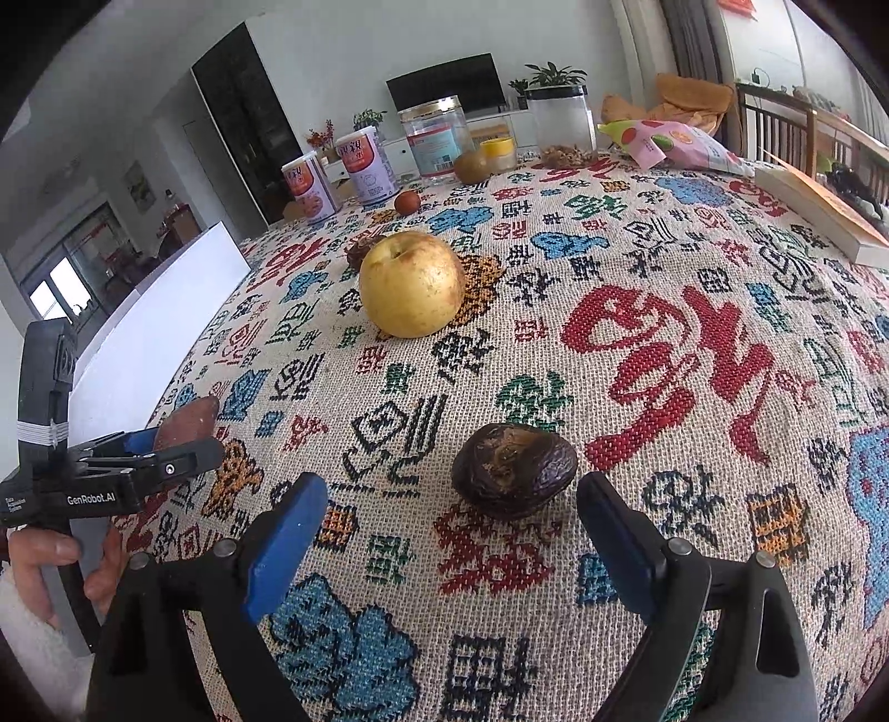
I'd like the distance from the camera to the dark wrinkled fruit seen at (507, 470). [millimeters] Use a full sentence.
From the lens, the dark wrinkled fruit seen at (507, 470) is about 109 mm away.
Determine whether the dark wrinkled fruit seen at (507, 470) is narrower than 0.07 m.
yep
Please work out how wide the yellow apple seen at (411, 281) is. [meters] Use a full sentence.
The yellow apple seen at (411, 281) has a width of 0.060 m.
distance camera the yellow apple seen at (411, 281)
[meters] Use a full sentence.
In camera coordinates, the yellow apple seen at (411, 281) has a depth of 0.173 m.
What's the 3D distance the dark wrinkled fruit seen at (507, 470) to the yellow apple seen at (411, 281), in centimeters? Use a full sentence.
The yellow apple seen at (411, 281) lies at a distance from the dark wrinkled fruit seen at (507, 470) of about 11.0 cm.
